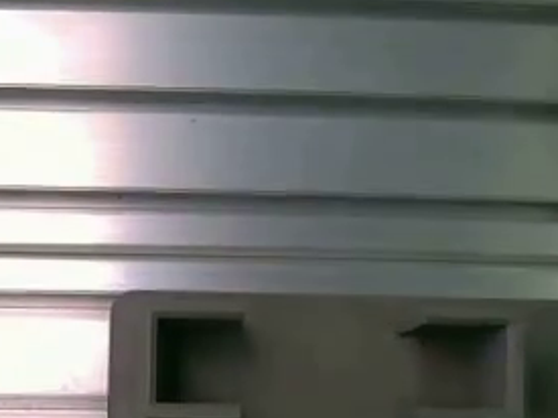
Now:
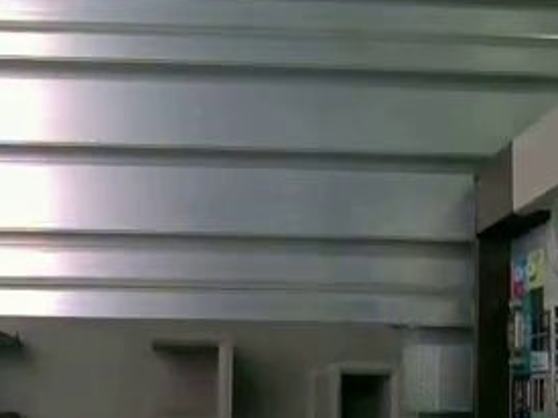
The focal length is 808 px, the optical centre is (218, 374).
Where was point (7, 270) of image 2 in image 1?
[218, 240]
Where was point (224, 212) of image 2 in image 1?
[469, 172]
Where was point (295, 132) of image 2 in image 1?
[548, 81]
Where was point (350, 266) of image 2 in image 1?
out of view
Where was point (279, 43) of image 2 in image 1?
out of view
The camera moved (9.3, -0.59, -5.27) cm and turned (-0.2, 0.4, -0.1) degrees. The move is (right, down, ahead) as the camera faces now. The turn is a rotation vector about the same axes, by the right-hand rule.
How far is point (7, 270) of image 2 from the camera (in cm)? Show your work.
Match in image 1: (218, 240)
Lens distortion: small
Without the rotation = (218, 240) rotated by (0.2, -0.4, 0.1) degrees = (213, 237)
Disparity in x = 213 − 7 = 206 px
Pixels from centre = 213 − 218 = -5 px
Depth = (focal length × move right − pixels from centre × move ahead) / disparity = (808 × 9.3 − (-5) × (-5.27)) / 206 = (7514.4 − 26.35) / 206 = 7488.05 / 206 = 36.3 cm
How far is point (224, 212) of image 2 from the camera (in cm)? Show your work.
Match in image 1: (469, 172)
Lens distortion: small
Without the rotation = (469, 172) rotated by (0.2, -0.4, 0.1) degrees = (463, 170)
Disparity in x = 463 − 224 = 239 px
Pixels from centre = 463 − 218 = 245 px
Depth = (focal length × move right − pixels from centre × move ahead) / disparity = (808 × 9.3 − 245 × (-5.27)) / 239 = (7514.4 − (-1291.15)) / 239 = 8805.55 / 239 = 36.8 cm
